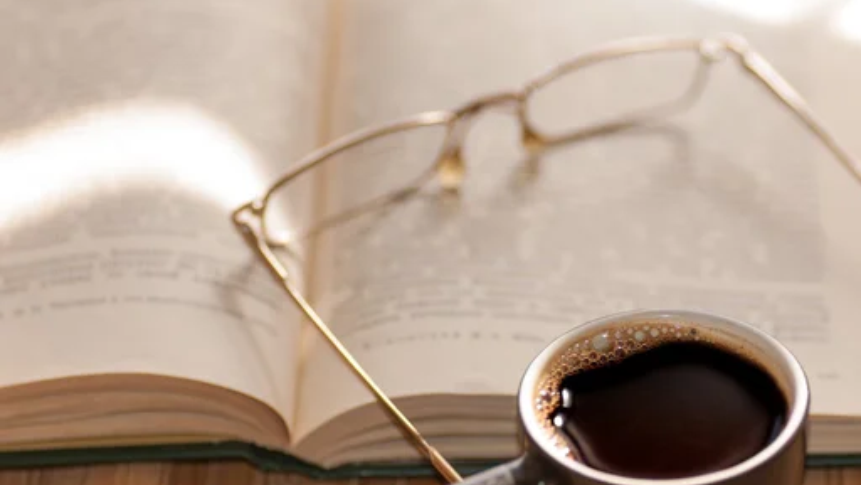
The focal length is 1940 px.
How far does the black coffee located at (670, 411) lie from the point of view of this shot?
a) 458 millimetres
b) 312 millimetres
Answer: a)
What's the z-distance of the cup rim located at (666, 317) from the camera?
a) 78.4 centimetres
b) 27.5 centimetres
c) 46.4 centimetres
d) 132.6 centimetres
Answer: c)
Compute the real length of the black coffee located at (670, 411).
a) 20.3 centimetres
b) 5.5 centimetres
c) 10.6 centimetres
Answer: b)
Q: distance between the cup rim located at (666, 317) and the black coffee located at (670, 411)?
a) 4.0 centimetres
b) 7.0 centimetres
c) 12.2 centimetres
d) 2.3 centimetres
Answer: d)
